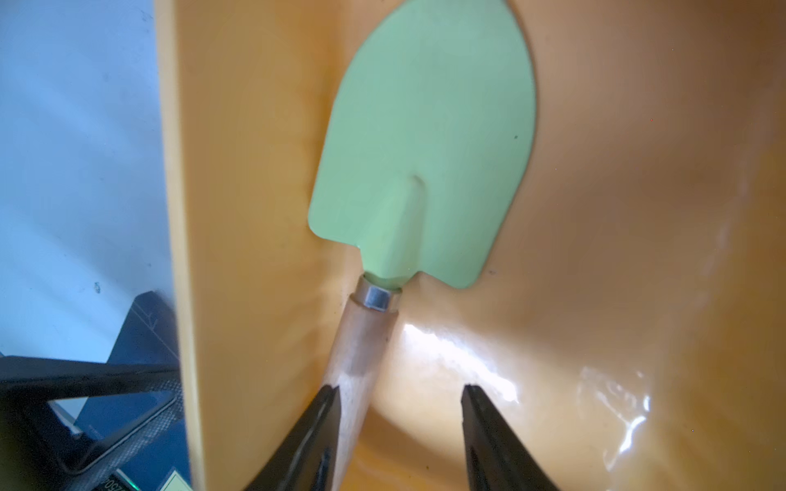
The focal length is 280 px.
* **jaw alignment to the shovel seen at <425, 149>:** 12 mm to the right and 72 mm up.
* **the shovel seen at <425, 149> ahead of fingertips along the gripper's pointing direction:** 43 mm.
